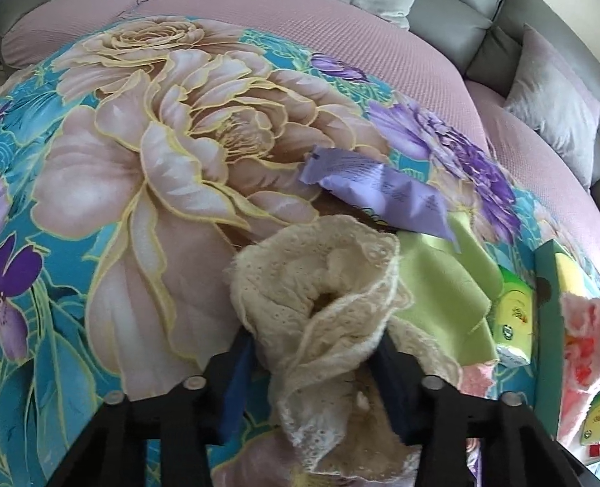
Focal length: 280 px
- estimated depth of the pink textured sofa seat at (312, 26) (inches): 13
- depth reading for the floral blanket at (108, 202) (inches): 5
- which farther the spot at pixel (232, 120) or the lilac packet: spot at pixel (232, 120)
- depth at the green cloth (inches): 5
